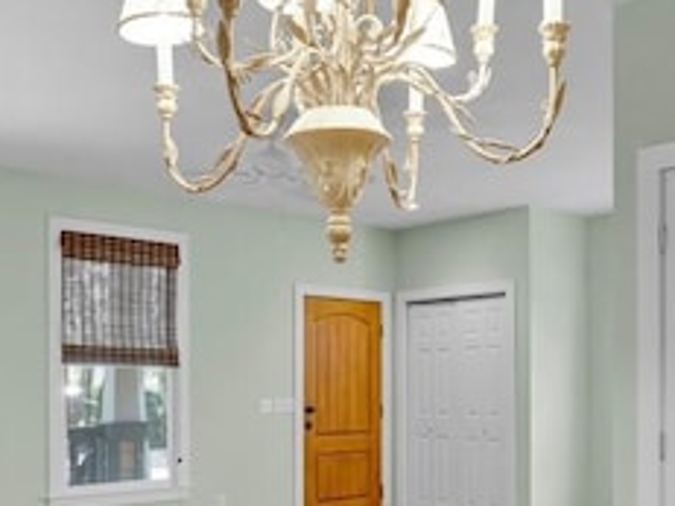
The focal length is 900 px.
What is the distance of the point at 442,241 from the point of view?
801 centimetres

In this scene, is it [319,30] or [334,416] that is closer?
[319,30]

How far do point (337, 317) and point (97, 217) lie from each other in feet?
7.69

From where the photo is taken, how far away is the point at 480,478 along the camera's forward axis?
7.41 m

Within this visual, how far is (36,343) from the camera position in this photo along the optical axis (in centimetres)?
624

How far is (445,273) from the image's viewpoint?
7927 mm

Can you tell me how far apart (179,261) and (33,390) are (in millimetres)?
1491

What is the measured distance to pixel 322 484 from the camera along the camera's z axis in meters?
7.68

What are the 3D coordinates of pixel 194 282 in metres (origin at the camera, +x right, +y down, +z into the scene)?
(-1.11, 0.26, 7.08)

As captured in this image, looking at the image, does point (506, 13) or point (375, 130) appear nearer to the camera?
point (375, 130)

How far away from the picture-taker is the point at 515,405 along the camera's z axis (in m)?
7.21

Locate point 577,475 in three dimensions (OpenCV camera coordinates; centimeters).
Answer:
(205, 190, 739)

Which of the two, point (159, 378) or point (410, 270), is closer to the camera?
point (159, 378)

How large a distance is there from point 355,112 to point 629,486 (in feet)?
6.77

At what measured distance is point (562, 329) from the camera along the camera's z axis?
7453mm

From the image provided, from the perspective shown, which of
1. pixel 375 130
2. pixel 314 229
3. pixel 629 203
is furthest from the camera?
pixel 314 229

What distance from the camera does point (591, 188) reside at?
6.72m

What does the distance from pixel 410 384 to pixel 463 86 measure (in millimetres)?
4160

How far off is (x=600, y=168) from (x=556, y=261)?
157 cm

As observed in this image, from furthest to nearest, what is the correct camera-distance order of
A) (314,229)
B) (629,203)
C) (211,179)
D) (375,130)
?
(314,229) → (629,203) → (211,179) → (375,130)

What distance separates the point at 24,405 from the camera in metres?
6.12

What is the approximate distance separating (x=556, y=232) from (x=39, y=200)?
13.3ft

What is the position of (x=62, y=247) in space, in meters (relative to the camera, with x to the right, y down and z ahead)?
(-1.93, -0.01, 6.44)
